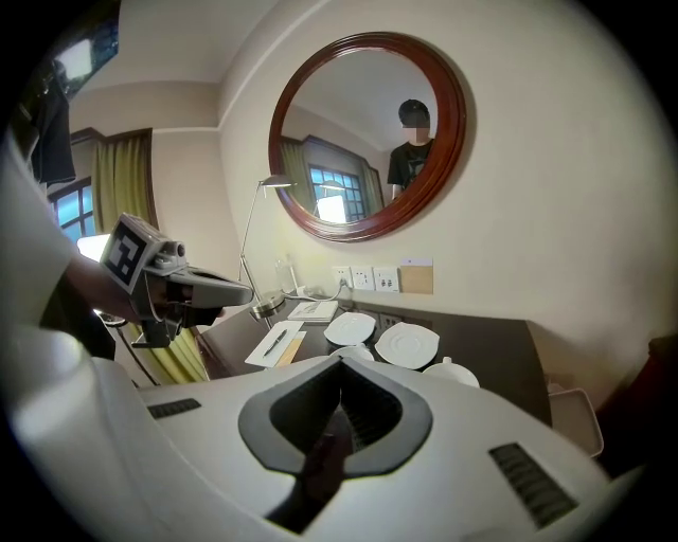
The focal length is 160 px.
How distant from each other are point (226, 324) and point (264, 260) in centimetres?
52.3

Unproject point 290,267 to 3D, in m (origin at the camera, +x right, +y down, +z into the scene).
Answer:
(-0.276, -0.040, 0.857)

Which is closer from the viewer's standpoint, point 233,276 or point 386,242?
point 386,242

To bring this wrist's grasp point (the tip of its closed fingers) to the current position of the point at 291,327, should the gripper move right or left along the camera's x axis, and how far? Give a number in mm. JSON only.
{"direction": "left", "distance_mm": 166}

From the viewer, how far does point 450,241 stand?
1.224 ft

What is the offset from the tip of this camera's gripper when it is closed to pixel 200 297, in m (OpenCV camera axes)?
(-0.152, -0.026, 0.040)

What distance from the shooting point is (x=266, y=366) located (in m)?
0.376

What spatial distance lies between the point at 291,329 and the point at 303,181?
0.578m

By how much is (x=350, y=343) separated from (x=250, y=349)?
0.331m

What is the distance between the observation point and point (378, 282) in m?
0.552

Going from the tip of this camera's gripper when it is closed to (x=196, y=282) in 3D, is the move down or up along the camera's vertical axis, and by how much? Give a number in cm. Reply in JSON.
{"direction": "up", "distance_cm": 4.4}

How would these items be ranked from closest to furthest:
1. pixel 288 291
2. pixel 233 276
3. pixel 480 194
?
pixel 480 194 → pixel 288 291 → pixel 233 276

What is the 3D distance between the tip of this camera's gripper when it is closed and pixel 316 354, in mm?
342

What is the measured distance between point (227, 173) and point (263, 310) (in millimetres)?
1209

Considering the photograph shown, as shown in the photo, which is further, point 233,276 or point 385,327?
point 233,276

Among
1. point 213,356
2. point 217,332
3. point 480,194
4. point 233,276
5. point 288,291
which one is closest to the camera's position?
point 480,194

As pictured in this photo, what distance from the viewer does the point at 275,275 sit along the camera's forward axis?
3.299 feet

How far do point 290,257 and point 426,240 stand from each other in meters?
0.661

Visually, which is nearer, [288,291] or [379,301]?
[379,301]

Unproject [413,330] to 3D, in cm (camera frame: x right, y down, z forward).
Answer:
(19.3, 14.9, 38.8)

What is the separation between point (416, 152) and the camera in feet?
1.083

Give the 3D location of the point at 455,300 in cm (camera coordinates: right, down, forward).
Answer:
(33.9, 7.6, 41.2)

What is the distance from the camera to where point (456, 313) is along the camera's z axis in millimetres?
418

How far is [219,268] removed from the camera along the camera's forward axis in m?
1.105

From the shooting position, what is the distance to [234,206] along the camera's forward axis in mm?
1090

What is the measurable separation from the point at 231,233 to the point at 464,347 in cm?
157.5

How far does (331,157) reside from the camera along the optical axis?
0.479 metres
